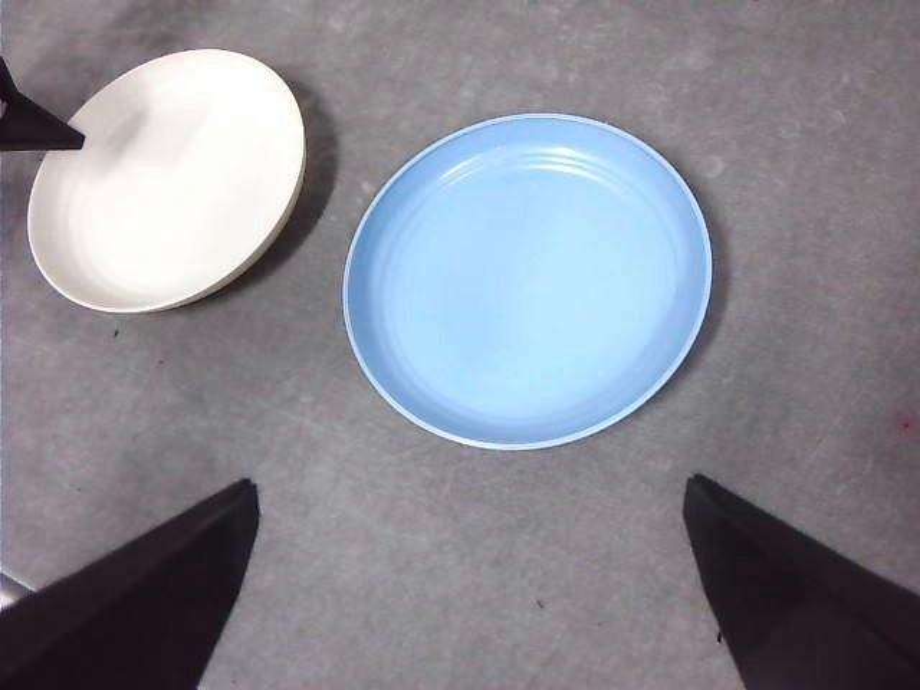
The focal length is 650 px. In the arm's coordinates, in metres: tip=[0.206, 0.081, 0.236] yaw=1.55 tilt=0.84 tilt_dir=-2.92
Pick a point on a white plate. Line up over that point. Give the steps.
White plate: pixel (160, 178)
Going straight down, the gripper lands at: (585, 586)
Gap right in the picture ≈ -0.275 m
Gap up in the picture ≈ 0.271 m
Picture right, in the arm's axes = (cos(yaw), sin(yaw)) = (cos(1.55), sin(1.55)) = (0.021, 1.000)
Picture up, in the arm's axes = (-sin(yaw), cos(yaw)) = (-1.000, 0.021)
Move = gap right × picture right + gap up × picture up = -0.275 × (0.021, 1.000) + 0.271 × (-1.000, 0.021) = (-0.277, -0.269) m
Target = tip + move = (0.206, 0.081) + (-0.277, -0.269) = (-0.071, -0.188) m
Distance to move = √((-0.277)² + (-0.269)²) = 0.386 m
Already lined up (within 0.02 m)? 0.386 ≥ 0.02, so no
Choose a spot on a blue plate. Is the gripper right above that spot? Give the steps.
Blue plate: pixel (525, 281)
Going straight down, the gripper lands at: (585, 586)
Gap right in the picture ≈ -0.021 m
Gap up in the picture ≈ 0.164 m
Picture right, in the arm's axes = (cos(yaw), sin(yaw)) = (cos(1.55), sin(1.55)) = (0.021, 1.000)
Picture up, in the arm's axes = (-sin(yaw), cos(yaw)) = (-1.000, 0.021)
Move = gap right × picture right + gap up × picture up = -0.021 × (0.021, 1.000) + 0.164 × (-1.000, 0.021) = (-0.164, -0.018) m
Target = tip + move = (0.206, 0.081) + (-0.164, -0.018) = (0.042, 0.063) m
Distance to move = √((-0.164)² + (-0.018)²) = 0.165 m
Lined up (within 0.02 m)? 0.165 ≥ 0.02, so no
